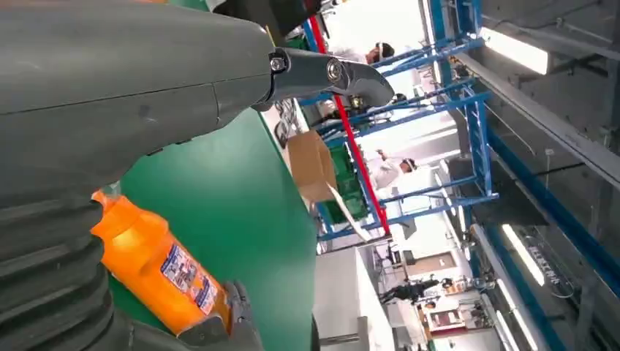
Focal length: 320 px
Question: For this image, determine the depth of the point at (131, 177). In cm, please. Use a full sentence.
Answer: The camera sees the point at (131, 177) at a depth of 41 cm.

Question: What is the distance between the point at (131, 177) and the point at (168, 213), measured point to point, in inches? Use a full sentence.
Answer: The straight-line distance between the point at (131, 177) and the point at (168, 213) is 3 in.

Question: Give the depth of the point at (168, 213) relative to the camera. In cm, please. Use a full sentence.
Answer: The point at (168, 213) has a depth from the camera of 46 cm.

